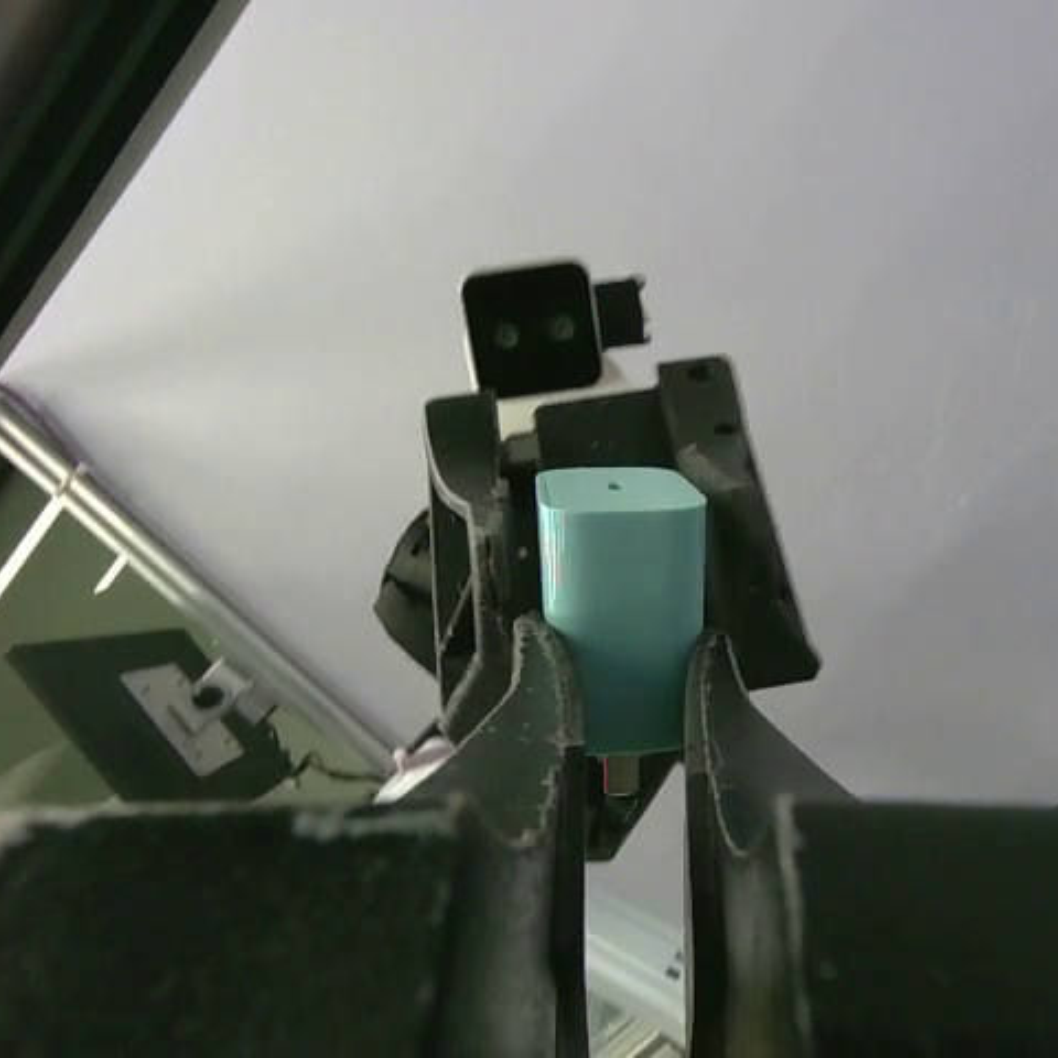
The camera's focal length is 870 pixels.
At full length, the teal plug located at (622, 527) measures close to 0.05 m.
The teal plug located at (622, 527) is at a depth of 0.13 m.
